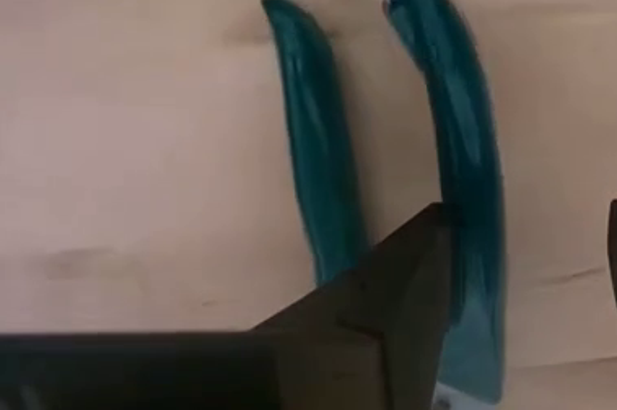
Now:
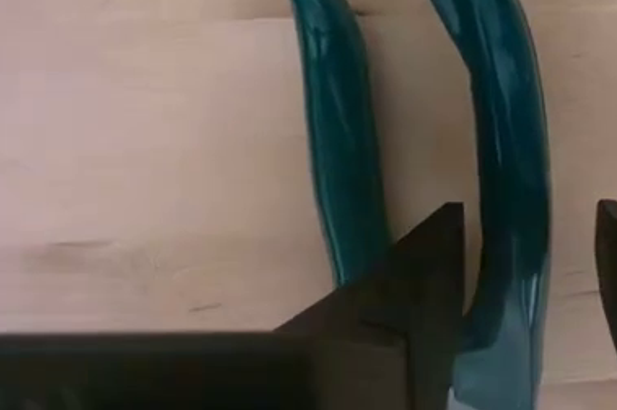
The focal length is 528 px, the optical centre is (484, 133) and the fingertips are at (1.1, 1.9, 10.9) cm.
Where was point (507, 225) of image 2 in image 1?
[467, 216]
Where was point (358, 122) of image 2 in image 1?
[334, 131]
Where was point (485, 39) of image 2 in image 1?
[438, 52]
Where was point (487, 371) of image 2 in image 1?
[457, 351]
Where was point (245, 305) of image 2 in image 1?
[235, 305]
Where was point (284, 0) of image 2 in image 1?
[266, 28]
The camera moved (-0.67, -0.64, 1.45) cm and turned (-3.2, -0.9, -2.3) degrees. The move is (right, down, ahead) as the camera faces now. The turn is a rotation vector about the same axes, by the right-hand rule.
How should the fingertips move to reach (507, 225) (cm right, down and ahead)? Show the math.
In image 1: (467, 216)
Lens distortion: small
With the camera's turn undone = (467, 216) rotated by (3.2, 0.9, 2.3) degrees = (473, 185)
Parallax in y = 185 - 225 = -40 px
Pixels from centre = 185 - 133 = 52 px
Depth = (focal length * move down - pixels from centre * move ahead) / parallax = (528 * (-0.64) - 52 * 1.45) / (-40) = (-337.92 - 75.4) / (-40) = -413.32 / (-40) = 10.3 cm
Right of the camera = (x - centre x) * depth / focal length = (507 - 484) * 10.3 / 528 = 0.4 cm
Down from the camera = (y - centre y) * depth / focal length = (225 - 133) * 10.3 / 528 = 1.8 cm
From the fingertips = (right, down, depth) - fingertips = (0.4, 1.8, 10.3) - (1.1, 1.9, 10.9) = (-0.7, -0.1, -0.6) cm
Between the fingers? yes
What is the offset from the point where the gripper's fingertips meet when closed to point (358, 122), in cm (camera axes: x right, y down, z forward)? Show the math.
In image 1: (334, 131)
Lens distortion: small
With the camera's turn undone = (334, 131) rotated by (3.2, 0.9, 2.3) degrees = (343, 96)
Parallax in y = 96 - 122 = -26 px
Pixels from centre = 96 - 133 = -37 px
Depth = (focal length * move down - pixels from centre * move ahead) / parallax = (528 * (-0.64) - (-37) * 1.45) / (-26) = (-337.92 - (-53.65)) / (-26) = -284.27 / (-26) = 10.9 cm
Right of the camera = (x - centre x) * depth / focal length = (358 - 484) * 10.9 / 528 = -2.6 cm
Down from the camera = (y - centre y) * depth / focal length = (122 - 133) * 10.9 / 528 = -0.2 cm
From the fingertips = (right, down, depth) - fingertips = (-2.6, -0.2, 10.9) - (1.1, 1.9, 10.9) = (-3.7, -2.1, 0.0) cm
Between the fingers? no
